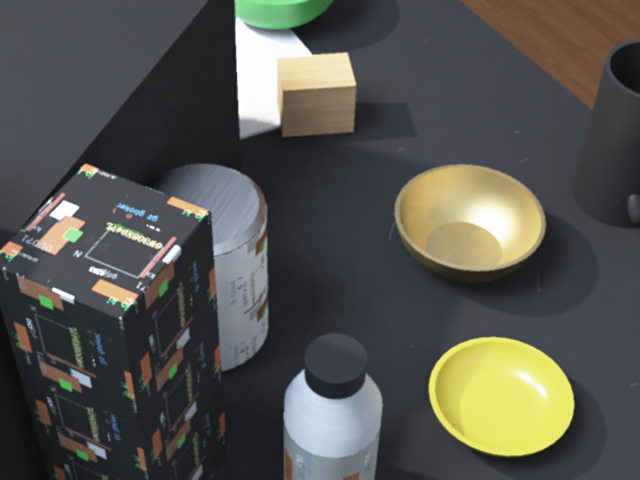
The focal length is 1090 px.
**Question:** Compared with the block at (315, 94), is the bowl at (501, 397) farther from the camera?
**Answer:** Nope

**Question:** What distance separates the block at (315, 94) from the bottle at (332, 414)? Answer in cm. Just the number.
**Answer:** 32.1

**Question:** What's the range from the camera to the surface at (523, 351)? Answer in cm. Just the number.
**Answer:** 65.6

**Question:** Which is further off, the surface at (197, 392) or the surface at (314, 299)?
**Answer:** surface at (314, 299)

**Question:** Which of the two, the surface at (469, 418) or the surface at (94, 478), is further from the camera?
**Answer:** surface at (469, 418)

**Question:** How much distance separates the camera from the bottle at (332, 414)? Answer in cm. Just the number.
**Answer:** 52.5

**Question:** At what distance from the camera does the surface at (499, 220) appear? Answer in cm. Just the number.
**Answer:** 74.3

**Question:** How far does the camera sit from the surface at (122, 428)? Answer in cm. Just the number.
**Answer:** 49.8

